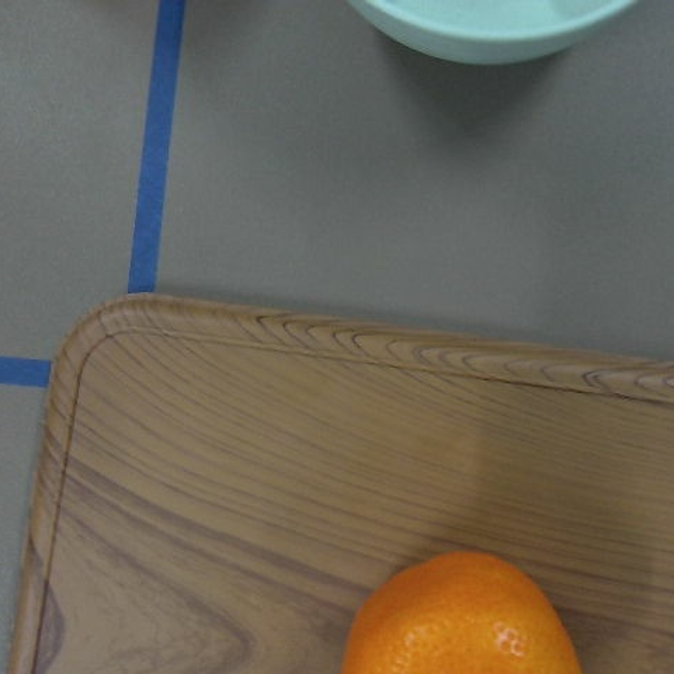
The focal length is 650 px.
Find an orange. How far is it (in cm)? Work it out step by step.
Location: (461, 611)
Opposite edges: (357, 612), (555, 612)
Span in the image = 555 − 357 = 198 px
True span ≈ 5.9 cm
Distance = focal length × true span / span in the image = 650 × 5.9 / 198 = 19.4 cm
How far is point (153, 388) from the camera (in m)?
0.225
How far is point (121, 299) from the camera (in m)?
0.232
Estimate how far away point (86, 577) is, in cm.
22.1
